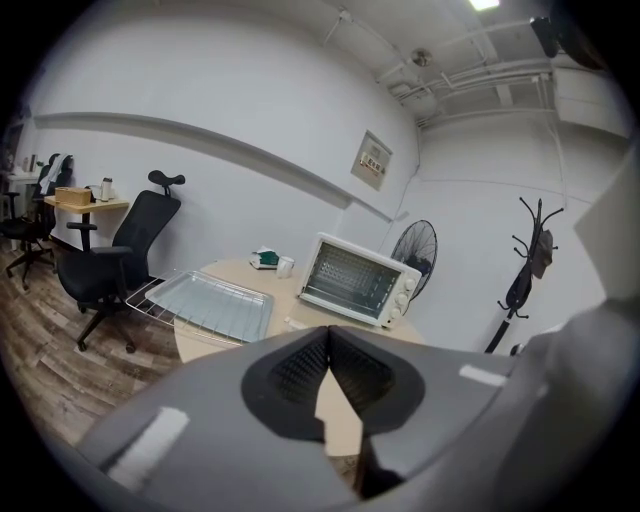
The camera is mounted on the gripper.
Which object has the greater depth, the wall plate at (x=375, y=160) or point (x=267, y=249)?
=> wall plate at (x=375, y=160)
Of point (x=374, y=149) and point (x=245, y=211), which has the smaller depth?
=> point (x=245, y=211)
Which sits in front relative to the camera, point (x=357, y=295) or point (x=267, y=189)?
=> point (x=357, y=295)
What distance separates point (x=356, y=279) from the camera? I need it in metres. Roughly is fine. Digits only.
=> 0.8
